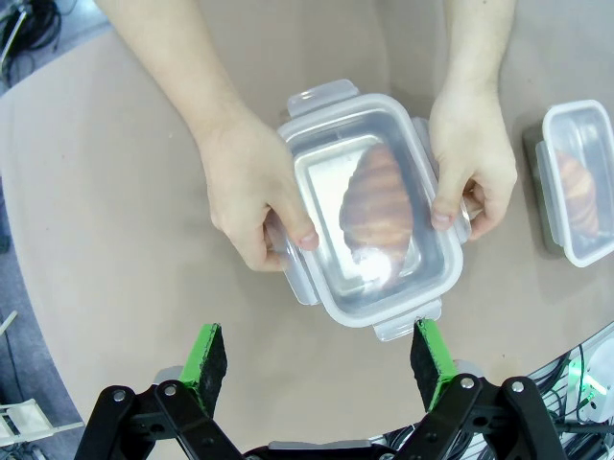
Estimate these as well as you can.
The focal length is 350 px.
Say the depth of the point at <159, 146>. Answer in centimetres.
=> 35 centimetres.
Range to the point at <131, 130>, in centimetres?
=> 35 centimetres.
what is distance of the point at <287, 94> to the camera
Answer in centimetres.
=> 35 centimetres.
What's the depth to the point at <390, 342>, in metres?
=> 0.38 metres.
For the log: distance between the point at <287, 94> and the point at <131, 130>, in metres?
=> 0.18 metres.
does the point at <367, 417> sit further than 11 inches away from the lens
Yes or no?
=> Yes.
